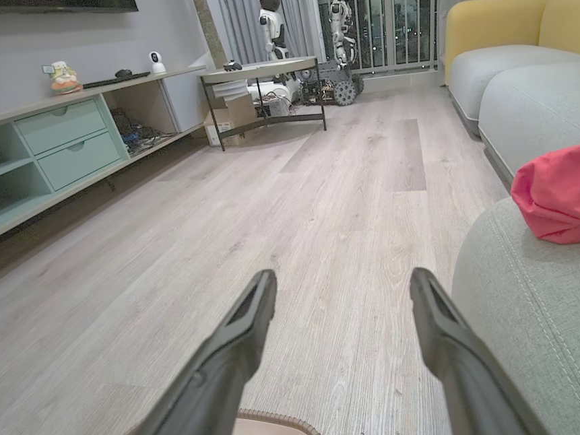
camera depth of the pale green low cabinet at pixel (64, 137):
1.60 meters.
measured distance the pale green low cabinet at pixel (64, 137) to the spot at (466, 99):
1.96 meters.
depth order the spot at (146, 141) vs the spot at (261, 132) - farther:
The spot at (261, 132).
